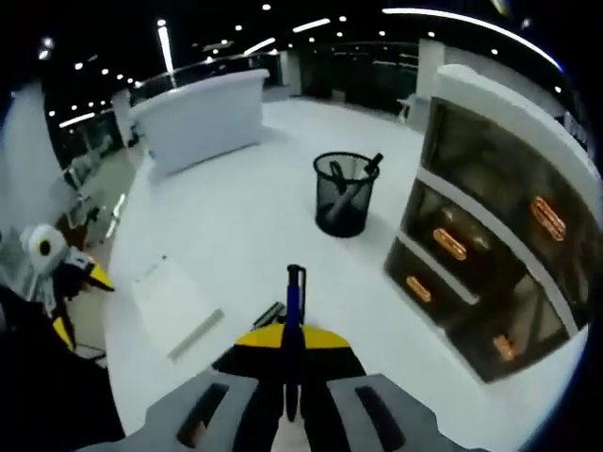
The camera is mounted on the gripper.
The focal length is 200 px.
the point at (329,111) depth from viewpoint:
98.2 cm
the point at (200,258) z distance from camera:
27.1 cm
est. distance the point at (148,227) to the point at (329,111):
106.8 cm
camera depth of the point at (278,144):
58.2 cm
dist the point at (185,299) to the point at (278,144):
52.6 cm
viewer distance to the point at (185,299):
20.5 cm
